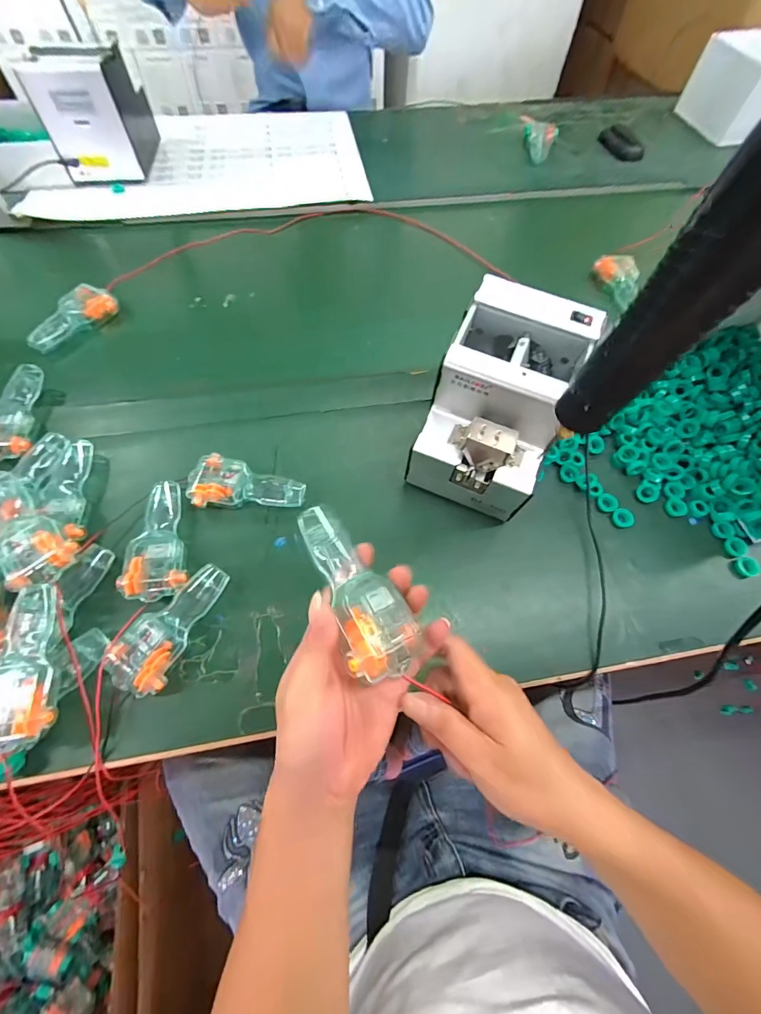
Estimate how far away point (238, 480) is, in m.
0.42
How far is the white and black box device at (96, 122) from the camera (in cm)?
67.6
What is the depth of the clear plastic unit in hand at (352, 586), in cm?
27.4
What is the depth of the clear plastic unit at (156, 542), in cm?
40.6
